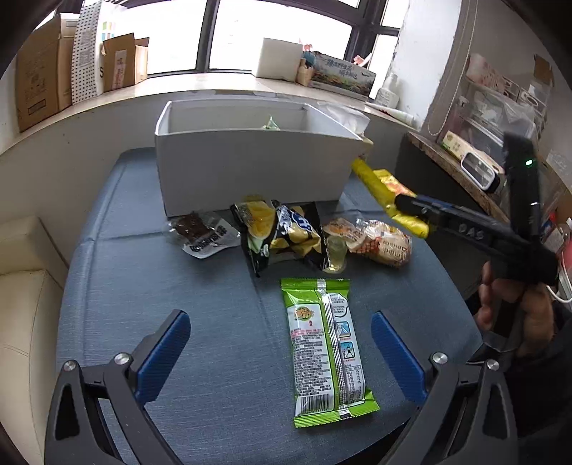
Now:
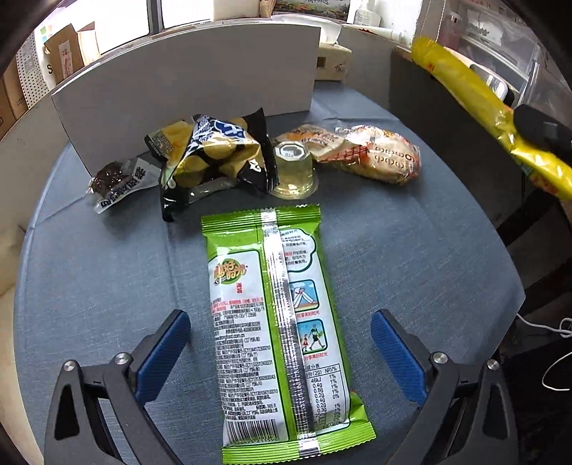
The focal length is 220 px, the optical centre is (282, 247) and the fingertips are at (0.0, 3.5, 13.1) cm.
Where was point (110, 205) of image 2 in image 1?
[206, 254]
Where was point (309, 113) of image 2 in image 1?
[339, 203]
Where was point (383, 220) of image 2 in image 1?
[383, 291]
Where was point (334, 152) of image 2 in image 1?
[359, 246]
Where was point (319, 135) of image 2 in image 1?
[351, 231]
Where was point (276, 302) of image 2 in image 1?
[330, 332]
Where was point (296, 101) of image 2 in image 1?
[331, 193]
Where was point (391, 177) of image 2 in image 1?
[391, 262]
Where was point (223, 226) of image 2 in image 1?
[294, 286]
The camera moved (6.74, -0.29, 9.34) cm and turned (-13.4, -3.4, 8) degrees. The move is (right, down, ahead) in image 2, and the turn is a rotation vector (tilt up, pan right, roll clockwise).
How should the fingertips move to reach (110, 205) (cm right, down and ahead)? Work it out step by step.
Match in image 1: (206, 254)
Lens distortion: too large to triangulate
Depth ≈ 14.7 cm
Right of the camera ≈ -15.1 cm
Down from the camera ≈ -3.7 cm
From the fingertips = (right, down, depth) - fingertips = (-15.1, -3.7, 14.7) - (0.0, 3.5, 13.1) = (-15.1, -7.2, 1.6) cm
Would the fingertips close on that exact spot? no
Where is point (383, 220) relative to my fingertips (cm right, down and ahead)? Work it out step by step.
Match in image 1: (383, 291)
Lens distortion: too large to triangulate
Depth ≈ 16.2 cm
Right of the camera ≈ 8.1 cm
Down from the camera ≈ -2.2 cm
From the fingertips = (right, down, depth) - fingertips = (8.1, -2.2, 16.2) - (0.0, 3.5, 13.1) = (8.1, -5.7, 3.1) cm
Would the fingertips close on that exact spot? no
